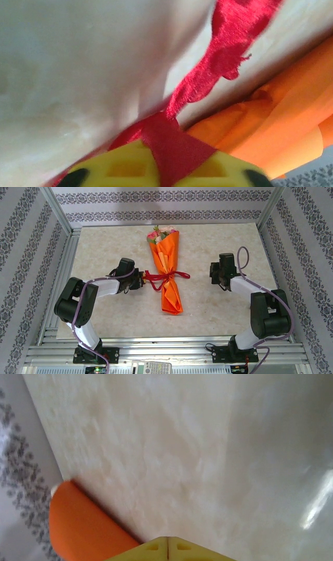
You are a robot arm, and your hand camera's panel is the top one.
- TCP delta to the ribbon located at (238, 18): Right 1.1 in / up 1.9 in / forward 0.6 in.
- the paper located at (284, 112) from gripper fingertips: 5.2 in.
